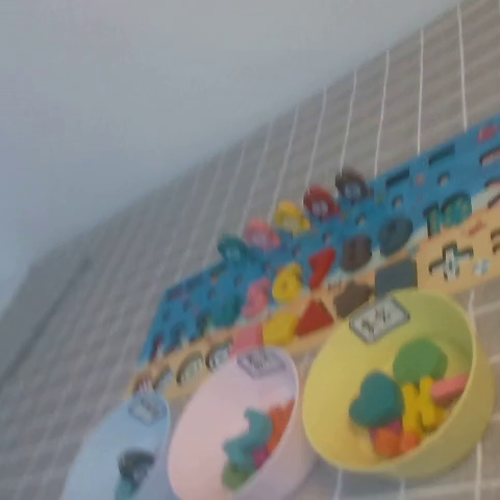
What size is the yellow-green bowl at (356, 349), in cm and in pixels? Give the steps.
Real span ≈ 11.6 cm
Edge pixels: (307, 436), (481, 349)
Apparent span = √((481 − 307)² + (436 − 349)²) = 195 px
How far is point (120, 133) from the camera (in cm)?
92.2
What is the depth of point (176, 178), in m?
0.975
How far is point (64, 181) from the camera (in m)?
1.009
